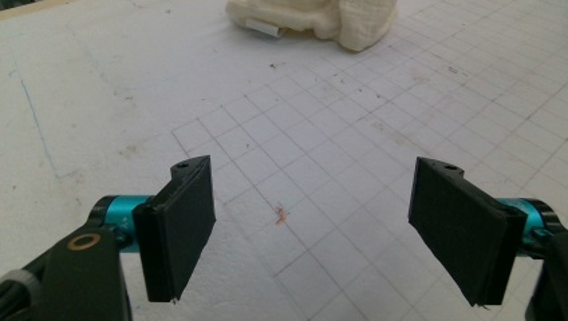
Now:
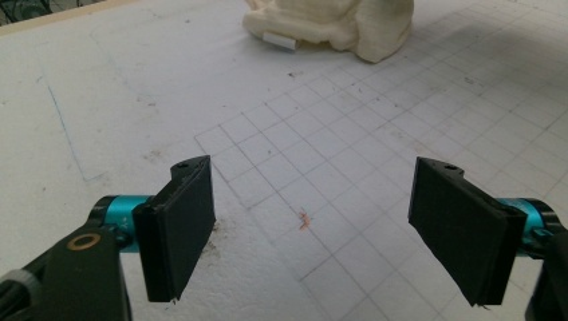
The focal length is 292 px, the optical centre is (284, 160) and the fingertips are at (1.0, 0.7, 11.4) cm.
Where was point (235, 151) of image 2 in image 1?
[212, 145]
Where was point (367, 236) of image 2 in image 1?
[344, 230]
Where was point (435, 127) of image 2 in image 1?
[417, 118]
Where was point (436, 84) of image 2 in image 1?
[419, 74]
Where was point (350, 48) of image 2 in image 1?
[333, 37]
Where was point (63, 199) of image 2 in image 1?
[34, 198]
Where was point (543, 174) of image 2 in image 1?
[522, 164]
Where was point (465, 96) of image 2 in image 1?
[448, 86]
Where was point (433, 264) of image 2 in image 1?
[410, 258]
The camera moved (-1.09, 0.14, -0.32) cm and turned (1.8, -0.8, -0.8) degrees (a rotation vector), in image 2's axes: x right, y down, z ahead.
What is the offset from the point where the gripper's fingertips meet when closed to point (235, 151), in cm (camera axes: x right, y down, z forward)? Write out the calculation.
Match in image 1: (212, 145)
Lens distortion: small
With the camera's turn undone = (212, 145) rotated by (-1.8, 0.8, 0.8) degrees = (217, 153)
Disparity in x = 217 - 235 = -18 px
Pixels from centre = 217 - 284 = -67 px
Depth = (focal length * move right - pixels from centre * move ahead) / disparity = (292 * (-1.09) - (-67) * (-0.32)) / (-18) = (-318.28 - 21.44) / (-18) = -339.72 / (-18) = 18.9 cm
Right of the camera = (x - centre x) * depth / focal length = (235 - 284) * 18.9 / 292 = -3.2 cm
Down from the camera = (y - centre y) * depth / focal length = (151 - 160) * 18.9 / 292 = -0.6 cm
From the fingertips = (right, down, depth) - fingertips = (-3.2, -0.6, 18.9) - (1.0, 0.7, 11.4) = (-4.2, -1.3, 7.5) cm
Would closing now pinch that exact spot? no
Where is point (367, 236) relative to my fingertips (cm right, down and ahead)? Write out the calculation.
Match in image 1: (344, 230)
Lens distortion: small
With the camera's turn undone = (344, 230) rotated by (-1.8, 0.8, 0.8) degrees = (348, 241)
Disparity in x = 348 - 367 = -19 px
Pixels from centre = 348 - 284 = 64 px
Depth = (focal length * move right - pixels from centre * move ahead) / disparity = (292 * (-1.09) - 64 * (-0.32)) / (-19) = (-318.28 - (-20.48)) / (-19) = -297.8 / (-19) = 15.7 cm
Right of the camera = (x - centre x) * depth / focal length = (367 - 284) * 15.7 / 292 = 4.5 cm
Down from the camera = (y - centre y) * depth / focal length = (236 - 160) * 15.7 / 292 = 4.1 cm
From the fingertips = (right, down, depth) - fingertips = (4.5, 4.1, 15.7) - (1.0, 0.7, 11.4) = (3.5, 3.4, 4.3) cm
Would closing now pinch that exact spot? no
